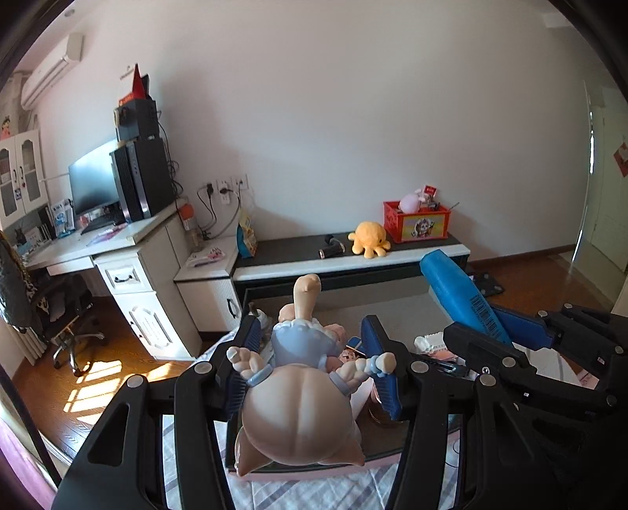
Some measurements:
> Give me the range from the camera to the doll at (x=298, y=408).
1) 2 cm 2) 4 cm 3) 1 cm 4) 7 cm
4
> depth from camera for point (x=171, y=158)
1) 66 cm 2) 39 cm 3) 110 cm 4) 23 cm
3
> In the actual world, the doll at (x=298, y=408) is how far from point (x=259, y=134)?
1) 31 cm 2) 79 cm 3) 49 cm 4) 126 cm
4
